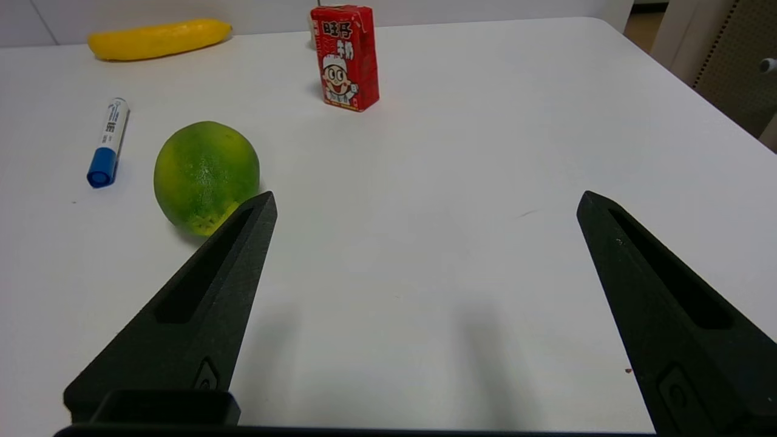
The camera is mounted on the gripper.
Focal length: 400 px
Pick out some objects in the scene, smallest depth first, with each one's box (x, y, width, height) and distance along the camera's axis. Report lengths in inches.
green round fruit: [154, 121, 106, 115]; 9.1 in
blue and white marker: [87, 98, 42, 90]; 12.4 in
red drink carton: [311, 5, 68, 107]; 13.6 in
yellow banana: [87, 19, 145, 42]; 19.9 in

